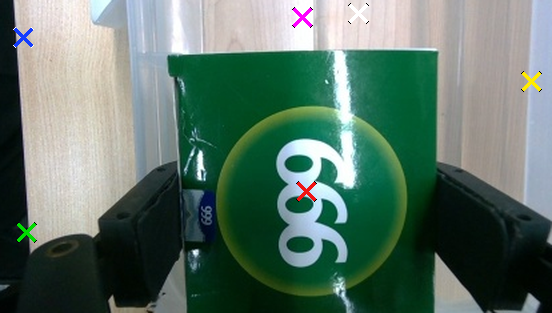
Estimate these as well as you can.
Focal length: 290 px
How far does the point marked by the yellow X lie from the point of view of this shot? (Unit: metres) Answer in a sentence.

Relative to the camera, the point marked by the yellow X sits at a depth of 0.205 m.

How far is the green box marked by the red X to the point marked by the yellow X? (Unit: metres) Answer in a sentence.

The direct distance between the green box marked by the red X and the point marked by the yellow X works out to 0.226 m.

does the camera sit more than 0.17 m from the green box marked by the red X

no

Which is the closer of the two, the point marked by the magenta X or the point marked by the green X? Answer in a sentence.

Between the point marked by the magenta X and the point marked by the green X, the one that comes first in depth is the point marked by the magenta X.

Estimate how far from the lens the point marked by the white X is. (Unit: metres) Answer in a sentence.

The camera depth at the point marked by the white X is 0.190 m.

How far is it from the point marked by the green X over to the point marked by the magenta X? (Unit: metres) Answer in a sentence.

distance from the point marked by the green X to the point marked by the magenta X is roughly 0.339 m

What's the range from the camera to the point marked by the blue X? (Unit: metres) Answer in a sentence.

The camera sees the point marked by the blue X at a depth of 0.176 m.

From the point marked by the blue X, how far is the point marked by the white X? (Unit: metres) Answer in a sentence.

The segment joining the point marked by the blue X and the point marked by the white X has a length of 0.209 m.

